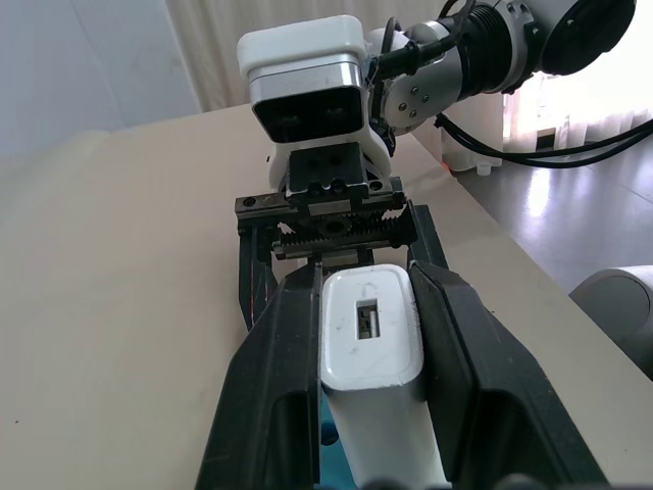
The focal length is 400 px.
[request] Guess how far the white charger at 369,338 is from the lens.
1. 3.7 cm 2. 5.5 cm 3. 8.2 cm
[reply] 3. 8.2 cm
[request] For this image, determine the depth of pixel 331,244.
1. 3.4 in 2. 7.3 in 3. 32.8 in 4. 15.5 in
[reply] 2. 7.3 in
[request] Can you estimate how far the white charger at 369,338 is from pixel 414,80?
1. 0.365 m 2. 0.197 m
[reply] 2. 0.197 m
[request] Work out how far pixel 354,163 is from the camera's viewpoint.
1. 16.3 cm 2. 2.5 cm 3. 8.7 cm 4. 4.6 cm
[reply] 1. 16.3 cm
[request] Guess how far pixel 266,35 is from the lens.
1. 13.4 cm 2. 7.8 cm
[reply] 1. 13.4 cm
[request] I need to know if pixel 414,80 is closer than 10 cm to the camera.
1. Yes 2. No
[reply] 2. No
